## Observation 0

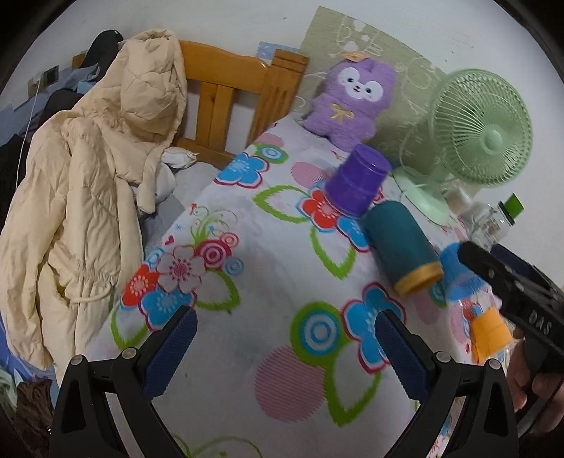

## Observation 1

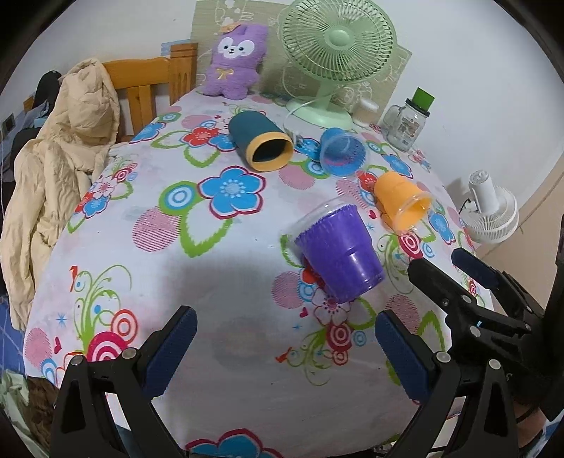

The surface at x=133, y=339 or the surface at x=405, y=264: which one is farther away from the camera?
Farther: the surface at x=405, y=264

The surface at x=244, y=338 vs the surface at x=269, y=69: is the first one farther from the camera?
No

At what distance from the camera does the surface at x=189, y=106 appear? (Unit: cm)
It's roughly 37.7 centimetres from the lens.

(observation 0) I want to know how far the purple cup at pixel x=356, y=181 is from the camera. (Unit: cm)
The camera is 23.4 centimetres from the purple cup at pixel x=356, y=181.

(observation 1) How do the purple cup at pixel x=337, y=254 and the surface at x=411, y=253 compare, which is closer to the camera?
The purple cup at pixel x=337, y=254 is closer.

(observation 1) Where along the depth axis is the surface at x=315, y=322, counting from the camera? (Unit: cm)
Roughly 19.1 centimetres.

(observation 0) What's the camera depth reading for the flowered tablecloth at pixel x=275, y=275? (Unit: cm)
Around 18.9 centimetres.

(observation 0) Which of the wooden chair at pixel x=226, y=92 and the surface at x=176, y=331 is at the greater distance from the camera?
The wooden chair at pixel x=226, y=92 is further away.

